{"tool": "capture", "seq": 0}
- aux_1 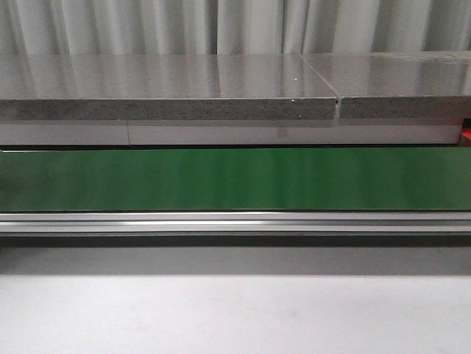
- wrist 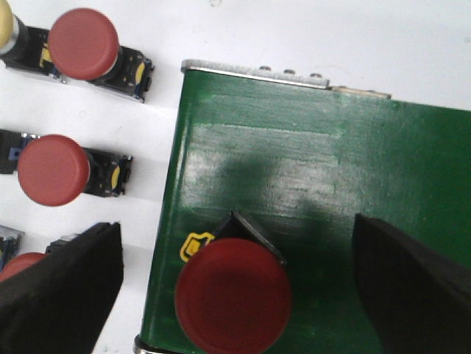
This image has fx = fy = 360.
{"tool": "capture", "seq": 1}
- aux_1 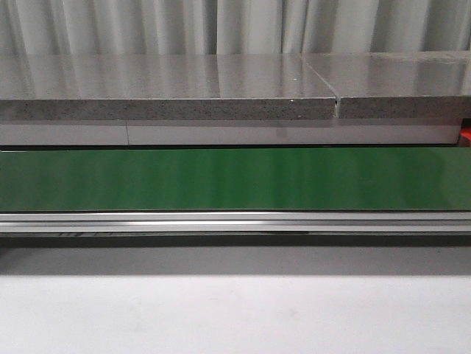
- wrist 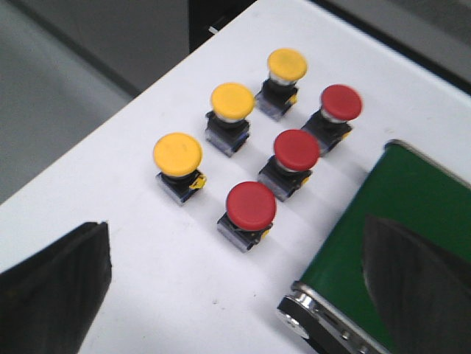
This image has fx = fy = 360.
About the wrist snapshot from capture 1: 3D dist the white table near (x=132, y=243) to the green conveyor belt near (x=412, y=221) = 23.1 centimeters
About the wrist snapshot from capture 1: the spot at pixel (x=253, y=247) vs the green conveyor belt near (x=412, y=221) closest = The green conveyor belt near (x=412, y=221)
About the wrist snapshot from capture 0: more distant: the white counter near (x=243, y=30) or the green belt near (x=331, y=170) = The white counter
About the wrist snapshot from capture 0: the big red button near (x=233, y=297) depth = 12.0 centimeters
